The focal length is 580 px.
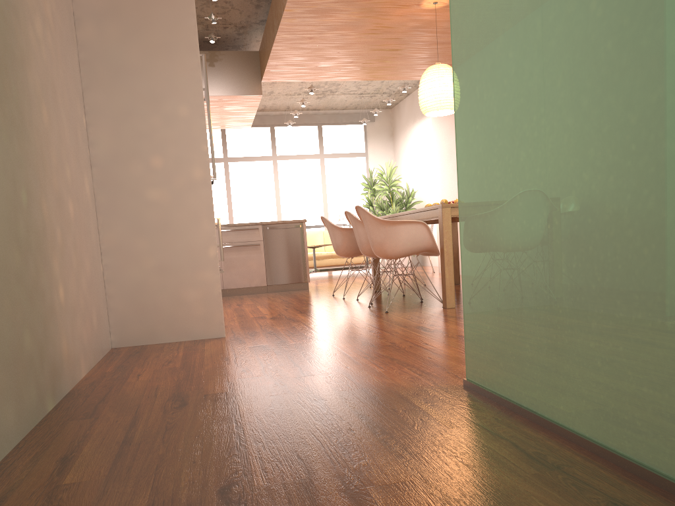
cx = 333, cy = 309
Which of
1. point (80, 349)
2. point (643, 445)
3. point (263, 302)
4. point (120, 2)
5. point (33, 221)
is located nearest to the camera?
point (643, 445)

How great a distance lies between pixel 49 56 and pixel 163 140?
3.07ft

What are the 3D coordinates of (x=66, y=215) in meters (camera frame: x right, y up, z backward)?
(-1.30, 0.46, -2.84)

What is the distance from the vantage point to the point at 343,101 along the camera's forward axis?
38.6 feet

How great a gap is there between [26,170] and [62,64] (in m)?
1.15

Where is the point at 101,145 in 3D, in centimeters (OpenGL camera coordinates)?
(-143, 102, -360)

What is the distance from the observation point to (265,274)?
7.38m

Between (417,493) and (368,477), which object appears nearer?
(417,493)

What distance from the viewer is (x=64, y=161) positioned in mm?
2893

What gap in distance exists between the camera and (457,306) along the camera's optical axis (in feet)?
15.2

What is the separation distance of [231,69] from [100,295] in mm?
5244

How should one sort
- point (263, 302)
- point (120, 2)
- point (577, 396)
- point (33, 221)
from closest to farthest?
point (577, 396) < point (33, 221) < point (120, 2) < point (263, 302)

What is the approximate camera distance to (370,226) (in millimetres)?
4650

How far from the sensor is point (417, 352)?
2898mm

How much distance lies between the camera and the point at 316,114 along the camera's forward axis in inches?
486

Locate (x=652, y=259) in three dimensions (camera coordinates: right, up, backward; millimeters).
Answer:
(671, 104, -1222)

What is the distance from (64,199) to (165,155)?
988 mm

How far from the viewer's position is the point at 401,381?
2333 mm

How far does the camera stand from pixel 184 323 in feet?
12.5

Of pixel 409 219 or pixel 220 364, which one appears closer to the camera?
pixel 220 364

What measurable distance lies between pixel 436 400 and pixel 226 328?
8.36ft

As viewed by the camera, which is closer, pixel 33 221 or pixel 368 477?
pixel 368 477

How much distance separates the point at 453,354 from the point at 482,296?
2.74 feet
